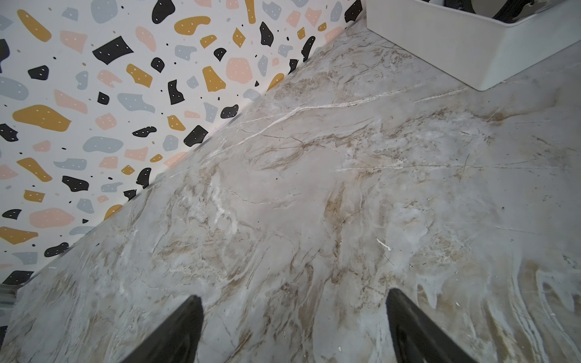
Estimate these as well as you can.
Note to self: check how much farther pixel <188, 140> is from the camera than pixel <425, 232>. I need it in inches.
10.5

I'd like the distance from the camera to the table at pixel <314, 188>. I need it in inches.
11.9

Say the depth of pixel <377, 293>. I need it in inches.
8.4

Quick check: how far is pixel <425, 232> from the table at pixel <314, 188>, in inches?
5.7

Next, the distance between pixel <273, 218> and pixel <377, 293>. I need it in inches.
6.2

